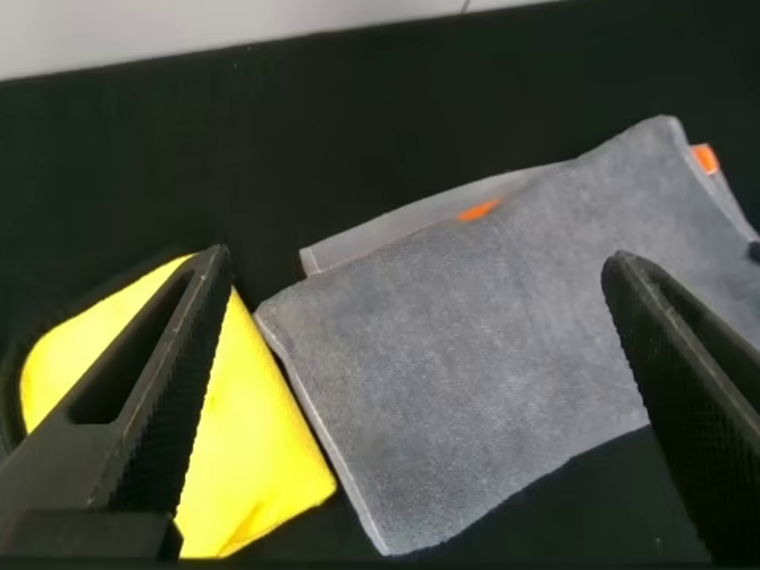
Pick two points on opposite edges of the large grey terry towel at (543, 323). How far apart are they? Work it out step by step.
Actual size ≈ 16.2 cm
Edges: (487, 215), (604, 441)
Size in pixels = √((604 - 487)² + (441 - 215)²) = 254 px
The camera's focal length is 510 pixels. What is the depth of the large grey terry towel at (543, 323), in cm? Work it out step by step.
Distance from the camera = focal length · actual size / size in pixels = 510 · 16.2 / 254 = 32.5 cm
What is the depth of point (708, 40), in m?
0.428
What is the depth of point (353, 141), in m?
0.355
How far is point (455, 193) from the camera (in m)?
0.353
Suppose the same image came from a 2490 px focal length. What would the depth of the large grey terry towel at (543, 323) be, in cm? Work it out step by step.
Distance from the camera = focal length · actual size / size in pixels = 2490 · 16.2 / 254 = 158.8 cm
